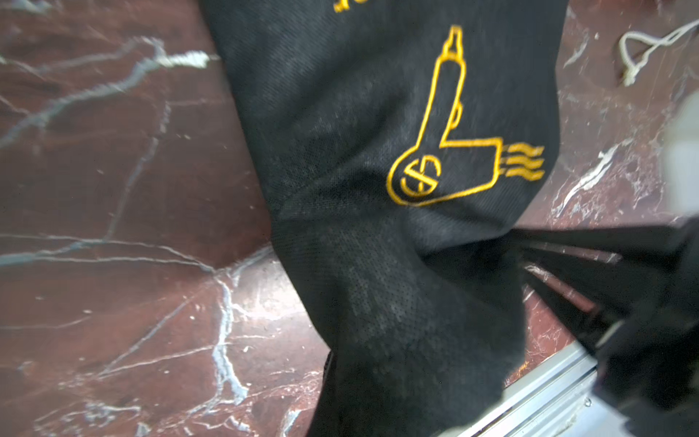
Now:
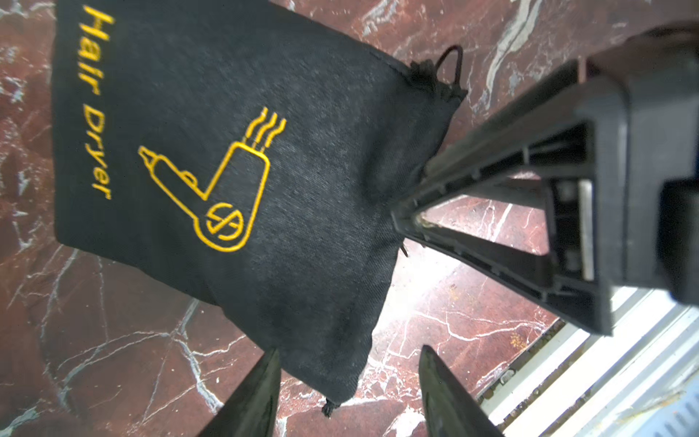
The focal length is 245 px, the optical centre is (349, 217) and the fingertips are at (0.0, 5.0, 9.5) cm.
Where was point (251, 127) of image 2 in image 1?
[518, 146]
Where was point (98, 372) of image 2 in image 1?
[58, 278]
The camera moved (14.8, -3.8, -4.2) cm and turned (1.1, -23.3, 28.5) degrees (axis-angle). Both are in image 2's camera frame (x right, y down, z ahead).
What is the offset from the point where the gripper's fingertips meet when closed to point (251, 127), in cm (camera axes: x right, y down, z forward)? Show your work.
Match in image 1: (518, 146)
Lens distortion: small
With the camera's turn undone = (518, 146) rotated by (-1.1, 23.3, -28.5) degrees = (632, -15)
Parallax in x = 632 − 251 = 381 px
Pixels from centre = 632 − 349 = 283 px
Depth = (focal length × move right − pixels from centre × move ahead) ÷ parallax = (245 × 14.8 − 283 × (-4.2)) ÷ 381 = (3626 − (-1188.6)) ÷ 381 = 4814.6 ÷ 381 = 12.6 cm
Right of the camera ≈ -5.1 cm
Down from the camera ≈ -4.4 cm
From the fingertips = (right, down, depth) − fingertips = (-5.1, -4.4, 12.6) − (0.0, 5.0, 9.5) = (-5.1, -9.4, 3.1) cm
Between the fingers? no
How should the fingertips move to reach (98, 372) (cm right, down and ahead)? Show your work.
Match in image 1: (58, 278)
Lens distortion: small
With the camera's turn undone = (58, 278) rotated by (-1.1, 23.3, -28.5) degrees = (266, 344)
Parallax in x = 266 − 98 = 168 px
Pixels from centre = 266 − 349 = -83 px
Depth = (focal length × move right − pixels from centre × move ahead) ÷ parallax = (245 × 14.8 − (-83) × (-4.2)) ÷ 168 = (3626 − 348.6) ÷ 168 = 3277.4 ÷ 168 = 19.5 cm
Right of the camera ≈ -20.0 cm
Down from the camera ≈ 11.6 cm
From the fingertips = (right, down, depth) − fingertips = (-20.0, 11.6, 19.5) − (0.0, 5.0, 9.5) = (-20.0, 6.6, 10.0) cm
Between the fingers? no
